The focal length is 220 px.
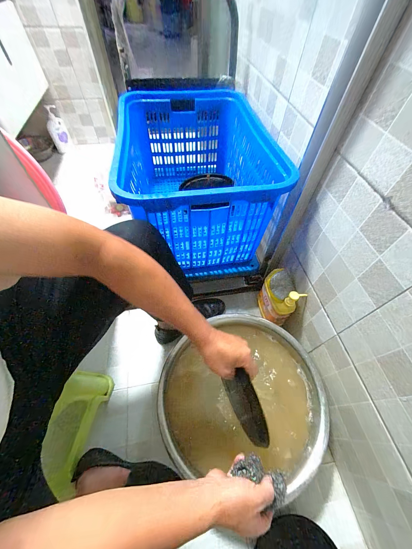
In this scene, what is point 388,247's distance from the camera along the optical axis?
39.4 cm

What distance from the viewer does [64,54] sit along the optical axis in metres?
1.155

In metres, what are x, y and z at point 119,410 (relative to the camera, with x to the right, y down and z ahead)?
(-0.274, 0.431, 0.692)

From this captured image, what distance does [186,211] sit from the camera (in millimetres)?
544

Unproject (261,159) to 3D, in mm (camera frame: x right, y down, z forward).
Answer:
(176, -365, 692)

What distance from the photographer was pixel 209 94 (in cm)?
81.6

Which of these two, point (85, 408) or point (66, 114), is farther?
point (66, 114)

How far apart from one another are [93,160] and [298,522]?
6.327 feet

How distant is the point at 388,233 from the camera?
38.9 centimetres

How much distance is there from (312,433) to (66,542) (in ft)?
1.814

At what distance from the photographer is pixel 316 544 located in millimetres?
527

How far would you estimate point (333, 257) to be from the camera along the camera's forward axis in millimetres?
543

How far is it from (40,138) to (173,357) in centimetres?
156.1

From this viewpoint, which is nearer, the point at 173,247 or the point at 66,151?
the point at 173,247

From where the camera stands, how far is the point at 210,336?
39.2 centimetres

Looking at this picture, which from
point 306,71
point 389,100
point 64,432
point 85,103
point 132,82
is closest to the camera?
point 389,100

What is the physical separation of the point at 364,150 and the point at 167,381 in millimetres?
731

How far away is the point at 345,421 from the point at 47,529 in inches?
24.87

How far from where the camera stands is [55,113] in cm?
130.4

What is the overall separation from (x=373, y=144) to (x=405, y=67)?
10.1cm

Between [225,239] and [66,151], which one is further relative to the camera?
[66,151]

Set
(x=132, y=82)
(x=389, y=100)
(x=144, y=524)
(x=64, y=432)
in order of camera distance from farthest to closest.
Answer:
(x=132, y=82) → (x=64, y=432) → (x=389, y=100) → (x=144, y=524)

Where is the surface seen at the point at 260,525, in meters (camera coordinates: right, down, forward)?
(0.087, 0.399, 0.346)
